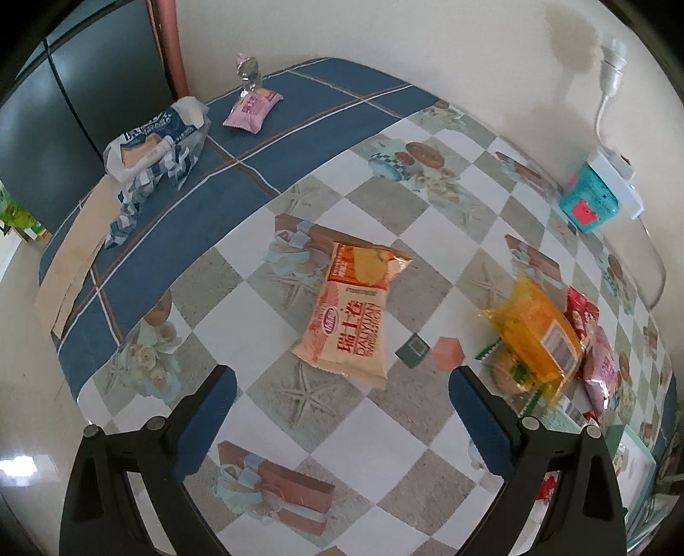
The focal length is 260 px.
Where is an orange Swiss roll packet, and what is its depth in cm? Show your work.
Location: (357, 310)
Endpoints: (336, 372), (372, 245)
Apparent size = √((372 − 336)² + (372 − 245)²) = 132 px
Real size ≈ 9.3 cm
Depth = focal length × real size ÷ apparent size = 260 × 9.3 ÷ 132 = 18.3 cm
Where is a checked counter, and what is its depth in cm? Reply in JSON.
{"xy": [410, 432], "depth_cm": 17.2}
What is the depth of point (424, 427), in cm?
17.4
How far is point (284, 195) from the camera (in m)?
0.238
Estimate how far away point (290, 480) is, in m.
0.153
